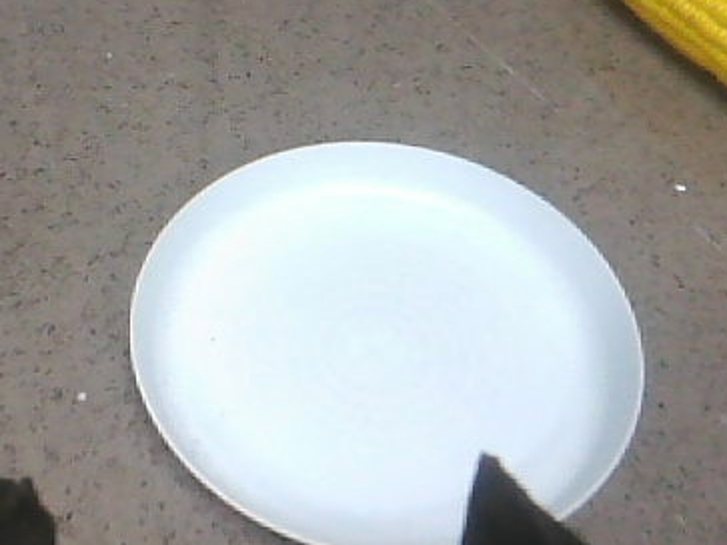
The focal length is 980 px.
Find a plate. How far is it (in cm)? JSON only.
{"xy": [365, 317], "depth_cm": 37.2}
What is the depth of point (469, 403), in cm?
35.2
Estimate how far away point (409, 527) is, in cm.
32.1
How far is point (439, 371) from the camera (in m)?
0.36
